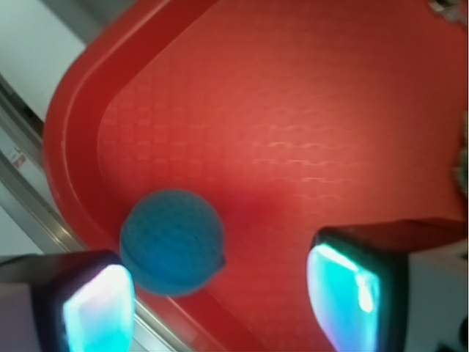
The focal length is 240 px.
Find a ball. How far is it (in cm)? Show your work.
Pixel: (174, 243)
Endpoints: (172, 190), (172, 295)
Apparent size = 295 - 190 = 105 px
Physical size: about 3.6 cm
Depth = focal length * physical size / apparent size = 240 * 3.6 / 105 = 8.2 cm
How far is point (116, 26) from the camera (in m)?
0.094
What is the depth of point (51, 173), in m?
0.095
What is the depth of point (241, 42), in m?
0.113
